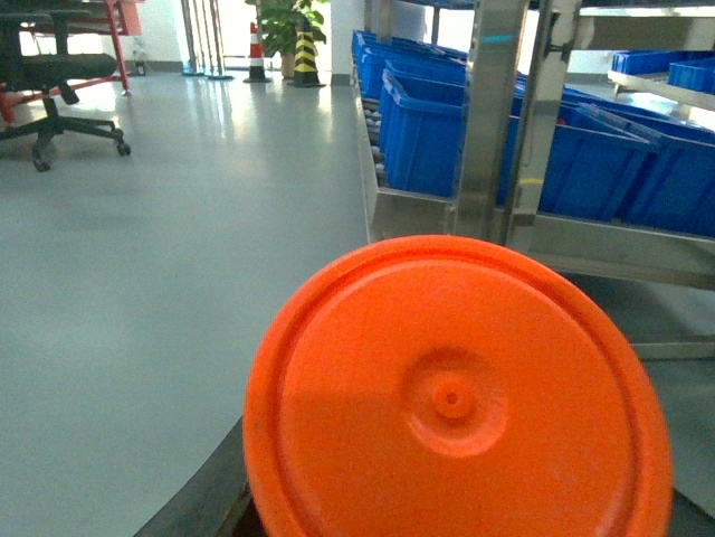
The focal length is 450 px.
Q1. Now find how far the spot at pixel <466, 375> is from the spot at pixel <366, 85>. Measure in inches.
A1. Around 67.6 inches, point to point.

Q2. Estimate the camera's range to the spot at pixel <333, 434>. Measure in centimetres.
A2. Somewhere near 6.6 centimetres.

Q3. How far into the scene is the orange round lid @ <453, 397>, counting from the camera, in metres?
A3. Somewhere near 0.067 metres.

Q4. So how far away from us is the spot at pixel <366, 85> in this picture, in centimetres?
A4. The camera is 162.8 centimetres from the spot at pixel <366, 85>.

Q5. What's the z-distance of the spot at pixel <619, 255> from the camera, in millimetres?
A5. 873 millimetres from the camera.

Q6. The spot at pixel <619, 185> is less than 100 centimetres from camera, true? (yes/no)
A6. Yes

